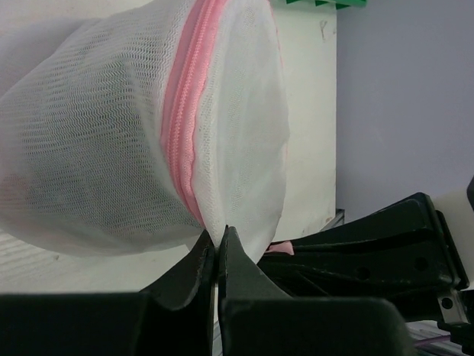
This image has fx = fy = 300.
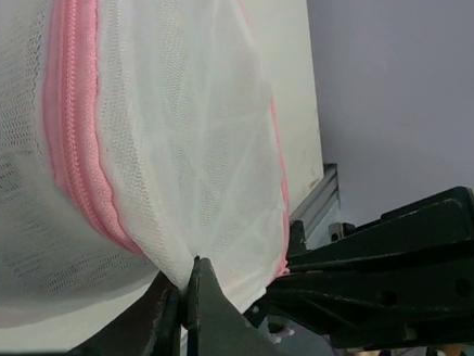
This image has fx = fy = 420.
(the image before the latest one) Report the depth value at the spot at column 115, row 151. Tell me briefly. 12.3 cm, roughly.
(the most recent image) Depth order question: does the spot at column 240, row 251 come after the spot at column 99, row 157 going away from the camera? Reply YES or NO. YES
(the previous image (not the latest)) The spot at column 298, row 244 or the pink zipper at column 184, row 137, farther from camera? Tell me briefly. That's the spot at column 298, row 244.
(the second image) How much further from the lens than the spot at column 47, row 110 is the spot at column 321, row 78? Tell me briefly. That's about 66.5 cm.
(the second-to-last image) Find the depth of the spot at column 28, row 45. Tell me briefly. It's 19.8 cm away.
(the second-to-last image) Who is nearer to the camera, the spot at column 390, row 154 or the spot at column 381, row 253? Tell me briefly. The spot at column 381, row 253 is closest.
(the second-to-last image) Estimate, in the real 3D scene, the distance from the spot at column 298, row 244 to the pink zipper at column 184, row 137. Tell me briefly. The distance is about 12.9 cm.
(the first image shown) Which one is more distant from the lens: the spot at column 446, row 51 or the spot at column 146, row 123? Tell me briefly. The spot at column 446, row 51 sits farther back.
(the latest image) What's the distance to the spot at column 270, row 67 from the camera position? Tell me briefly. 58.5 cm, roughly.
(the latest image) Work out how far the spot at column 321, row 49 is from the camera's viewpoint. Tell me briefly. Roughly 75.1 cm.
